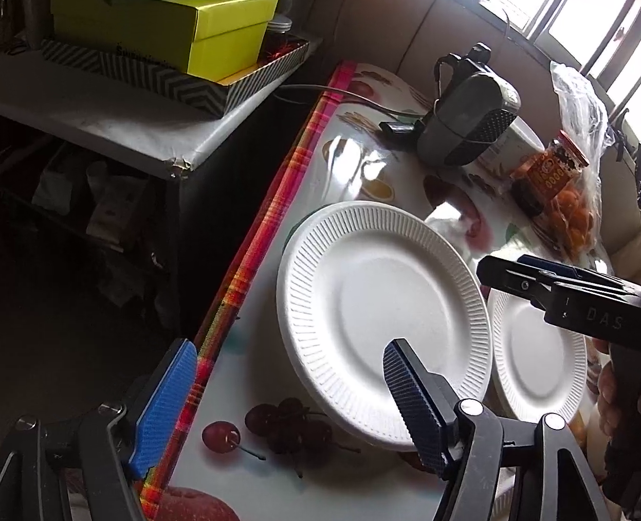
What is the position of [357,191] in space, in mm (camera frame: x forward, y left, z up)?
(265, -32, 59)

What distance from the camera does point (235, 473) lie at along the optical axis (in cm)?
12.9

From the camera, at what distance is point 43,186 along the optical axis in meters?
0.38

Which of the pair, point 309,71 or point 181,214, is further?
point 309,71

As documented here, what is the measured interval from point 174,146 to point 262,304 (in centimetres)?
15.5

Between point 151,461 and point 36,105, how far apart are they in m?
0.36

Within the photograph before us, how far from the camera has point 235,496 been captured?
12.2cm

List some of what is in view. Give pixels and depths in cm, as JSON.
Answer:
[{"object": "large plate", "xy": [371, 296], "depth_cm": 20.7}]

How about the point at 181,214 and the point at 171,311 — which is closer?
the point at 181,214

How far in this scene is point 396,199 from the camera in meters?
0.28

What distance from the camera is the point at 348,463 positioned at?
152 mm

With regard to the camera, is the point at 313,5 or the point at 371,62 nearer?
the point at 313,5

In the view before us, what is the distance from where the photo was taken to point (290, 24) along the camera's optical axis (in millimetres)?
337

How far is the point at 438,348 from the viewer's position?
0.21m

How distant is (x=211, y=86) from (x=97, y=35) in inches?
6.84

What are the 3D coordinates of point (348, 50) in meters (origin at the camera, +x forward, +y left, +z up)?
(0.528, -0.066, 0.415)

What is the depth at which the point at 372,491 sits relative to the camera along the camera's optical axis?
0.481 feet

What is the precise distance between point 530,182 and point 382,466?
0.43 meters
